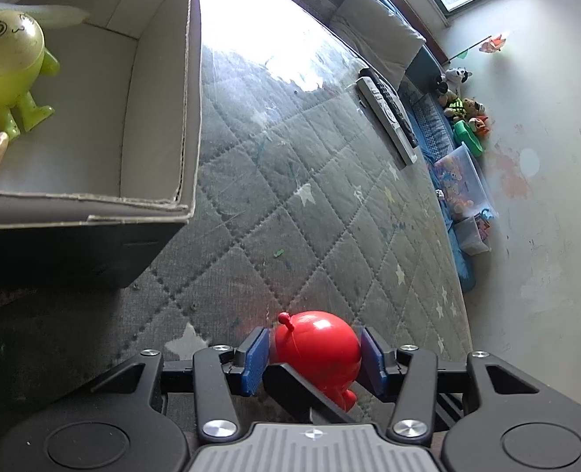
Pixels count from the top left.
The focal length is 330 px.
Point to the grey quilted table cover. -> column 335, row 210
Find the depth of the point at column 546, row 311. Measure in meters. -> 1.353 m
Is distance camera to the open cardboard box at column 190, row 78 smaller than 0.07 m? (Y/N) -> N
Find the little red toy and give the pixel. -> column 317, row 349
